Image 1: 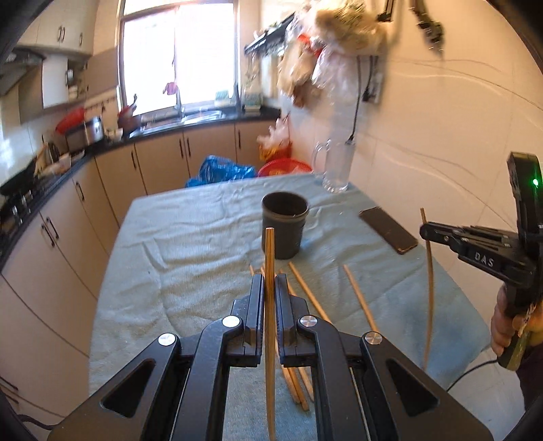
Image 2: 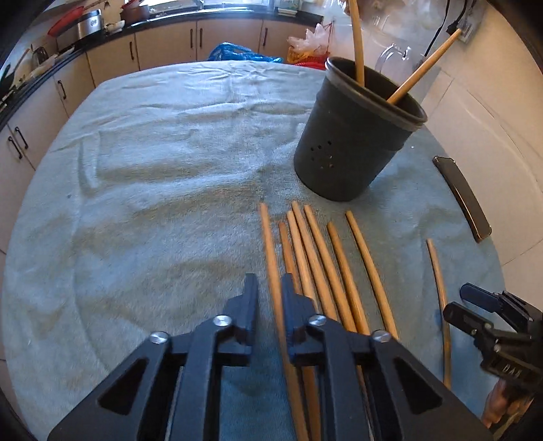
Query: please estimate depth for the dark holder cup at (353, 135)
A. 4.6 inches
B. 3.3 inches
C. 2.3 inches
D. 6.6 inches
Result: A. 4.6 inches
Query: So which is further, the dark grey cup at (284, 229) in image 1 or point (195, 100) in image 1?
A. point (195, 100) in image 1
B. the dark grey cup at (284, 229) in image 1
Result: A. point (195, 100) in image 1
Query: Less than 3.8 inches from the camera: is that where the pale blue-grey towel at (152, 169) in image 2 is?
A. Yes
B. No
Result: B. No
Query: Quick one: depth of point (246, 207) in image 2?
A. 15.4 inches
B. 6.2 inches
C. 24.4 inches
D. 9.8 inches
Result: B. 6.2 inches
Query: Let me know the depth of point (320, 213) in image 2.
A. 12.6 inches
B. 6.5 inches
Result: B. 6.5 inches
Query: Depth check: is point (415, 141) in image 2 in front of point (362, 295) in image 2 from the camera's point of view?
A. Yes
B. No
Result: B. No
